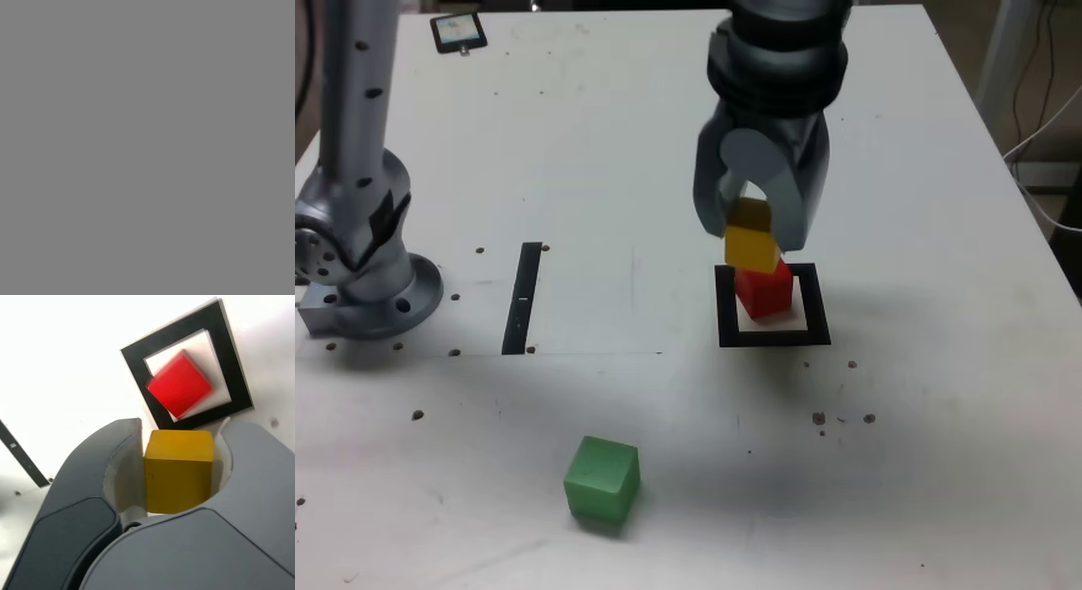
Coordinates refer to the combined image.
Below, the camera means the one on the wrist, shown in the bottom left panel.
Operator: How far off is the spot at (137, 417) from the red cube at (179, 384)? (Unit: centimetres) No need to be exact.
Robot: 7 cm
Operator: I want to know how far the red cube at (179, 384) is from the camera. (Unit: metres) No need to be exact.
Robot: 0.21 m
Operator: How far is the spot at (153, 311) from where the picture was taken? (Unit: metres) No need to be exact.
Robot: 0.21 m
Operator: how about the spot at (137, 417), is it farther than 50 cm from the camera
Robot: no
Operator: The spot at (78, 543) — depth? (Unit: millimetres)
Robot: 63 mm
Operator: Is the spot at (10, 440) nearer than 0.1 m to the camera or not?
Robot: no
